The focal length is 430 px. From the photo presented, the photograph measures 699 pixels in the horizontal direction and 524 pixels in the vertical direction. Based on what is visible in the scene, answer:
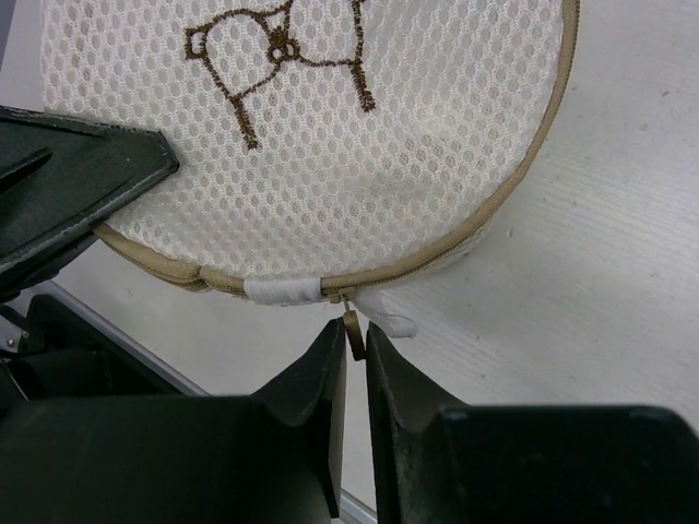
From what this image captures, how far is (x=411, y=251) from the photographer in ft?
0.42

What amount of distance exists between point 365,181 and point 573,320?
17.8cm

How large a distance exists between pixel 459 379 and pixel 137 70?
23.2cm

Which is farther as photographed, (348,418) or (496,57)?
(348,418)

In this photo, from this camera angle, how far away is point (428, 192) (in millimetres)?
126

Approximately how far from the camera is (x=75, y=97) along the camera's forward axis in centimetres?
13.0

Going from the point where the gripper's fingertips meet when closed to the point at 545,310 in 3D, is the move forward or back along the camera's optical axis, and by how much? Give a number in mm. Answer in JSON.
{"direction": "forward", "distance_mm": 100}

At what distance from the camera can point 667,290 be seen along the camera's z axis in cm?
22.7

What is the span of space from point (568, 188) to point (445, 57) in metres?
0.16

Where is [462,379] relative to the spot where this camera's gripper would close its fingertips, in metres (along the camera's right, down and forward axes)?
(0.067, 0.051, 0.120)

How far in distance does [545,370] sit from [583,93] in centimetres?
15.9

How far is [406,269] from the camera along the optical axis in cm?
12.8

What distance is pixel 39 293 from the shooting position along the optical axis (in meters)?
0.41

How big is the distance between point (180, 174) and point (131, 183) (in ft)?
0.05

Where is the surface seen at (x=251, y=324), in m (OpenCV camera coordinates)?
(-0.080, 0.042, 0.325)

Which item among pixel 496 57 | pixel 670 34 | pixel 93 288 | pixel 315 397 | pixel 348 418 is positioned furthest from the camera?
pixel 93 288

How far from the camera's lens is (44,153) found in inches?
4.99

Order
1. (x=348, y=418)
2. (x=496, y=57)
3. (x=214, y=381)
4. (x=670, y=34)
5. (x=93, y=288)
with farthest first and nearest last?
(x=93, y=288) → (x=214, y=381) → (x=348, y=418) → (x=670, y=34) → (x=496, y=57)

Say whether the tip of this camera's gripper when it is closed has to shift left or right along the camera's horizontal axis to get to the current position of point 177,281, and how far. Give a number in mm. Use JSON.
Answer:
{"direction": "left", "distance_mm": 55}

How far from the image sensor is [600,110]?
235 millimetres

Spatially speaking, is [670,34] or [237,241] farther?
[670,34]

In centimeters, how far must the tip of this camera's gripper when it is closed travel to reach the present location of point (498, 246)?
14.2

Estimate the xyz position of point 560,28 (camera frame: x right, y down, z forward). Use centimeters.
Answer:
(5.4, -6.4, 11.3)

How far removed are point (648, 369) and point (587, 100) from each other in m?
0.15

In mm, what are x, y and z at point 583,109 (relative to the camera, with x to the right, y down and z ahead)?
(126, -89, 238)

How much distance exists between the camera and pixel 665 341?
229 millimetres

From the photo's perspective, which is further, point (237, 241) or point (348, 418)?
point (348, 418)
